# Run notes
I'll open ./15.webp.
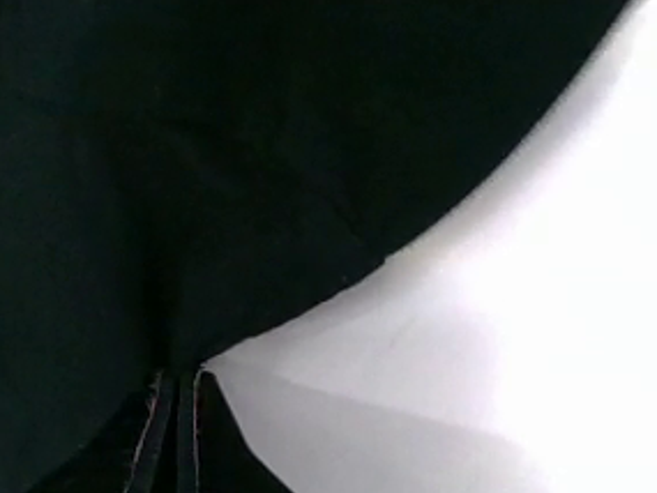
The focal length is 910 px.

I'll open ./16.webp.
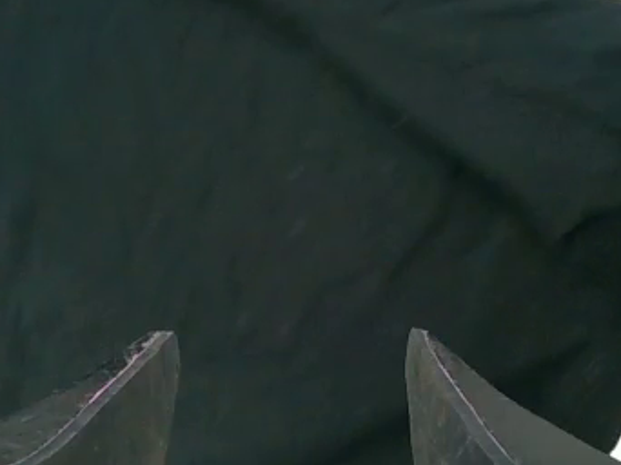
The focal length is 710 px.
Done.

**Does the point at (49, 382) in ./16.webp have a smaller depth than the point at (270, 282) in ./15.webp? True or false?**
False

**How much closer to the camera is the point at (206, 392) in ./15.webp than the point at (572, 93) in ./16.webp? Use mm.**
162 mm

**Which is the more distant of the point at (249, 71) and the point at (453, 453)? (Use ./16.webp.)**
The point at (249, 71)

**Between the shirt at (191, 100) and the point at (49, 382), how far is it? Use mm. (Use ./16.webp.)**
157 mm

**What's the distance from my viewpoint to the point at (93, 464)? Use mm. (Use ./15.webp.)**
98 mm

